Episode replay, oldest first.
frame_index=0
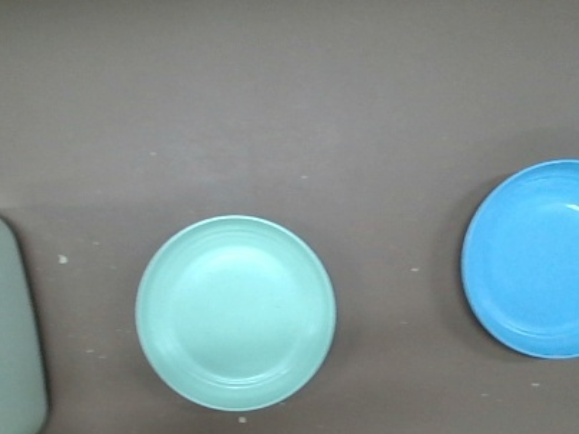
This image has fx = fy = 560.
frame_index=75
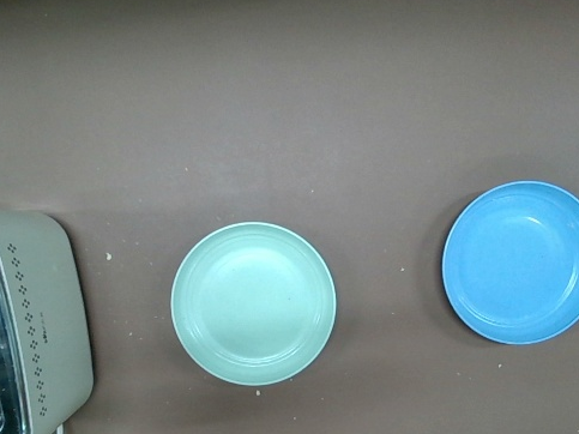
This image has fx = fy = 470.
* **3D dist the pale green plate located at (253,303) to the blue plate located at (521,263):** 34 centimeters
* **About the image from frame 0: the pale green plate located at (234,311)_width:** 20 centimeters
